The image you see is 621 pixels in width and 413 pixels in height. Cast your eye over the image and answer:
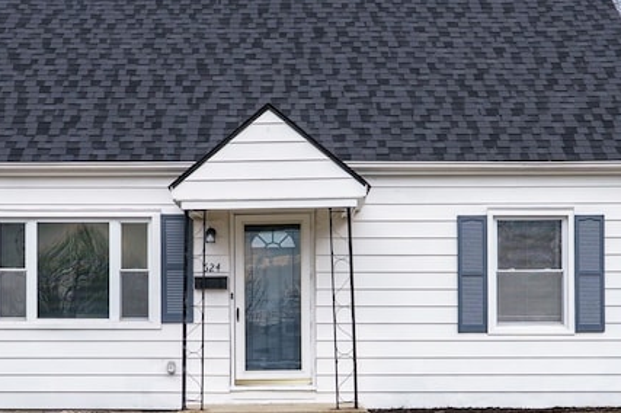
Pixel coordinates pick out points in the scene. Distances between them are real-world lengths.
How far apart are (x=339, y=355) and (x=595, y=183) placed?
3.48 m

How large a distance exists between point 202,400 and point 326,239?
2257mm

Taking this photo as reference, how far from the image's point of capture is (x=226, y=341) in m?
12.8

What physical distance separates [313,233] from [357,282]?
0.74 m

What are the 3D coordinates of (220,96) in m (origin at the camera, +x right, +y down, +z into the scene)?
(-1.09, -1.33, 13.82)

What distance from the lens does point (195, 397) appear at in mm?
12742

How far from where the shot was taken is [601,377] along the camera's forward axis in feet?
42.4

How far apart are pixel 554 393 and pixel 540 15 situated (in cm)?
513

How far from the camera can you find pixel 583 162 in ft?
42.0

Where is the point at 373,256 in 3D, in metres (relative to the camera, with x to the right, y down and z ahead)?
(0.71, 0.57, 12.92)

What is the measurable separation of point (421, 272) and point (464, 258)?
20.2 inches

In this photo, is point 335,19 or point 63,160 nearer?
point 63,160

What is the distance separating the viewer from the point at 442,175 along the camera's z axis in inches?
509

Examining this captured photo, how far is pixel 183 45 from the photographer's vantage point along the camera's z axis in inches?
576

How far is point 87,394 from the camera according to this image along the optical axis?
1284 centimetres

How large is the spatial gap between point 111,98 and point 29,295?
2580 millimetres

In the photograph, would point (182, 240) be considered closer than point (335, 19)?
Yes

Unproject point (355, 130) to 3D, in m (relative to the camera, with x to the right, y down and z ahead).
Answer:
(0.52, -0.88, 13.27)

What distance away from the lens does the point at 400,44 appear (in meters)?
14.7

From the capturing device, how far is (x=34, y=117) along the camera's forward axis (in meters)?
13.4
